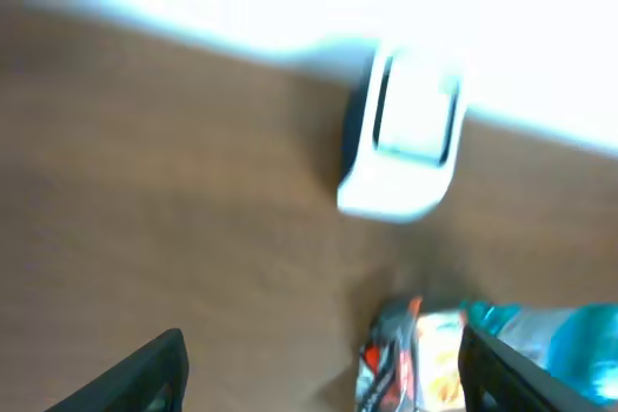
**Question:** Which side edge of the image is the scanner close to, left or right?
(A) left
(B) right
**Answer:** B

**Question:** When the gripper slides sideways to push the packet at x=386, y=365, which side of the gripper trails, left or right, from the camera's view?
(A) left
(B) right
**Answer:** A

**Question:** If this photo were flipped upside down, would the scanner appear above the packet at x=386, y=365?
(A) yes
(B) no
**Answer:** B

